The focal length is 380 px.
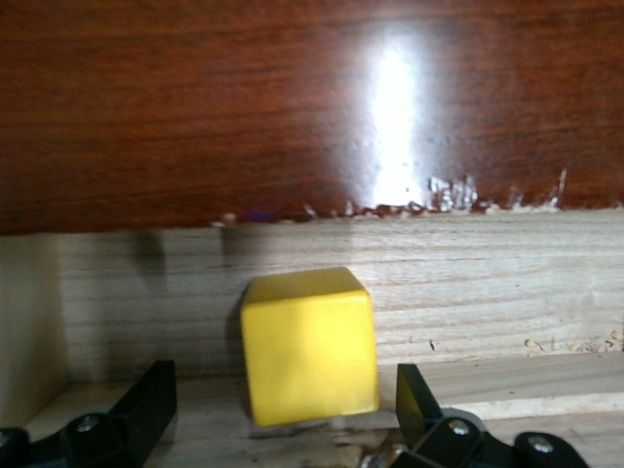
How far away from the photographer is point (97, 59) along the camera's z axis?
0.300ft

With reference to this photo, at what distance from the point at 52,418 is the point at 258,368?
0.096 m

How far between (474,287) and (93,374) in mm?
200

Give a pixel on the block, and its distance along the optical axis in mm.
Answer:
[309,345], 145 mm

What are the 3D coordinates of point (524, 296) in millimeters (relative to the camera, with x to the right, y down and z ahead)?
(114, 33, 204)

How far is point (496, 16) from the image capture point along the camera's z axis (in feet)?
0.321

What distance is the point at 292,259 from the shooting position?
19.0 centimetres

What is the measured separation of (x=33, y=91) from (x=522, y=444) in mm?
151

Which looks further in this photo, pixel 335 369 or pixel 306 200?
pixel 335 369

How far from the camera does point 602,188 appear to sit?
0.342 ft

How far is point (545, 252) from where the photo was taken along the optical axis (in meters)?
0.202

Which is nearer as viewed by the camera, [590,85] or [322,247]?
[590,85]

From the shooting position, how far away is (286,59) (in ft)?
0.311

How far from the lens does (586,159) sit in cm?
10.3

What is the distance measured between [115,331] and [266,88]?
15.0cm

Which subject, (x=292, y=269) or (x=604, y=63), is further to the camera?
(x=292, y=269)

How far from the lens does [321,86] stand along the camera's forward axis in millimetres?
96

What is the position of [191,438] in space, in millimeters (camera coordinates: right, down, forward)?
(-49, 82, 151)
